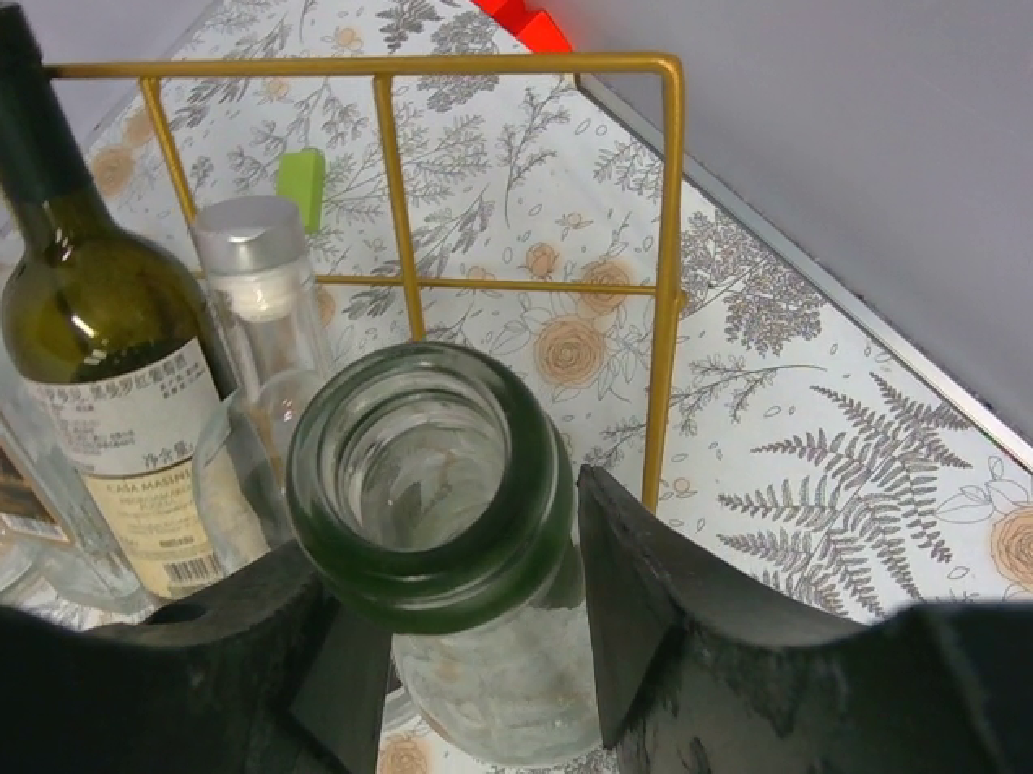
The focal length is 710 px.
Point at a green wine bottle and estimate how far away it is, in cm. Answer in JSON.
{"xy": [111, 336], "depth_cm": 25.2}
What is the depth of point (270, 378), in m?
0.23
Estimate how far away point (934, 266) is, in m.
0.33
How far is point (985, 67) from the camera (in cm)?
22.7
